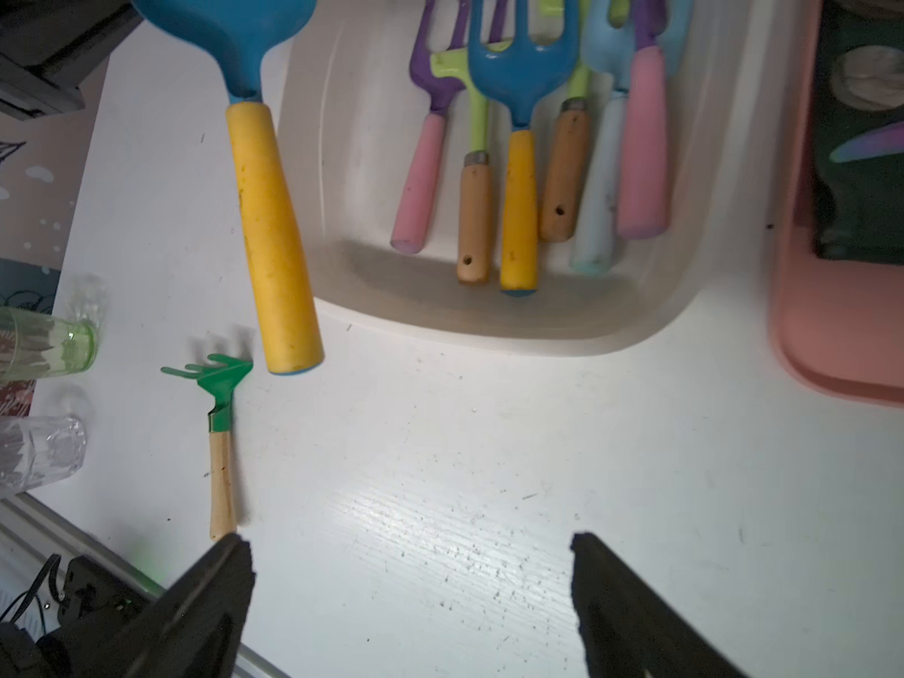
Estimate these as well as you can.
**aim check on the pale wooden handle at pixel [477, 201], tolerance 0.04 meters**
nope

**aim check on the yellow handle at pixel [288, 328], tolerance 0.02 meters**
nope

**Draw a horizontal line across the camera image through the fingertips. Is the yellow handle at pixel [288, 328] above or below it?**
above

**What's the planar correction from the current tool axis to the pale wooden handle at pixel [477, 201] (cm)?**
right by 5.0 centimeters / up by 4.6 centimeters

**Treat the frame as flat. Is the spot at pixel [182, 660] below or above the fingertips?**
below

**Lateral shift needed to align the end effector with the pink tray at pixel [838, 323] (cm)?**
right by 24.7 centimeters

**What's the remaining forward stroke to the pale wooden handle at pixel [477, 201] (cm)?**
22.2 centimeters

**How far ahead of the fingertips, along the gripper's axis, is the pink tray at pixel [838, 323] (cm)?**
13.7 centimeters

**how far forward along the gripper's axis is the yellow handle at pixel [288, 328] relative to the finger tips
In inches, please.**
2.6 inches

